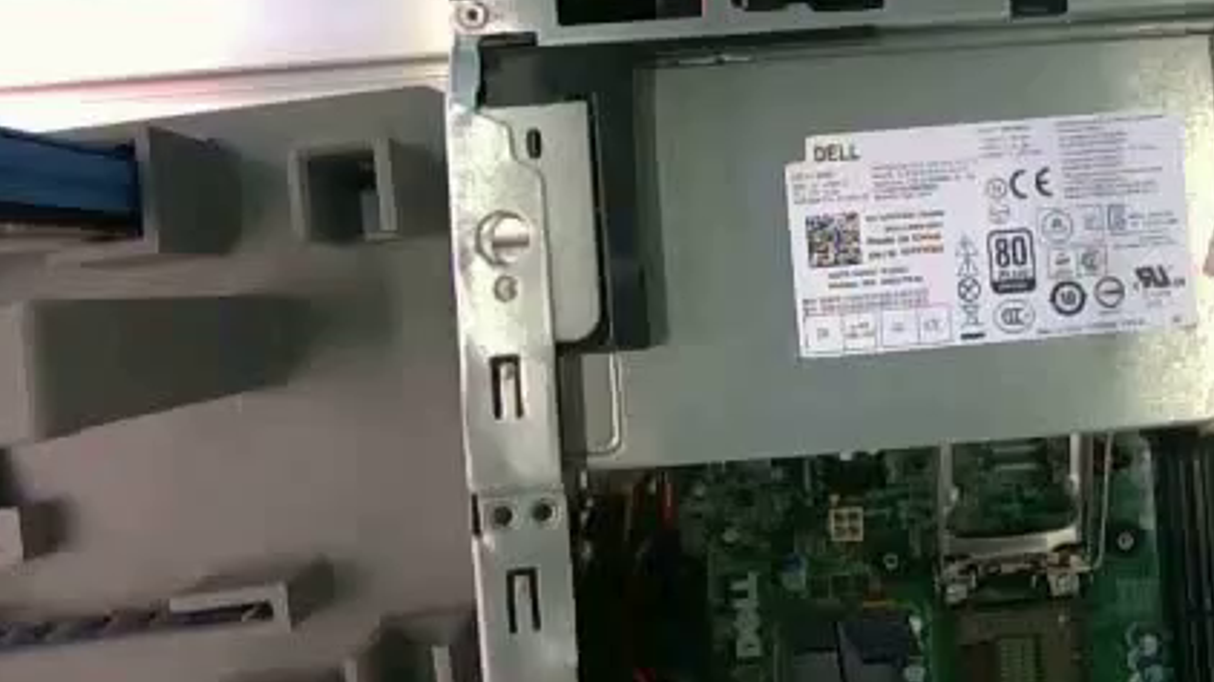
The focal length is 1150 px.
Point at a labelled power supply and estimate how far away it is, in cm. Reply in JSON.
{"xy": [945, 240], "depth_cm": 22.0}
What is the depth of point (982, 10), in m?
0.212
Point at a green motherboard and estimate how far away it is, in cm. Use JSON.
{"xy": [829, 568], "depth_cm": 35.6}
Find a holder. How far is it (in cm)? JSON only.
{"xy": [142, 384], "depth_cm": 27.2}
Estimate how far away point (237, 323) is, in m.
0.338
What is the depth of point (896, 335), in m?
0.219
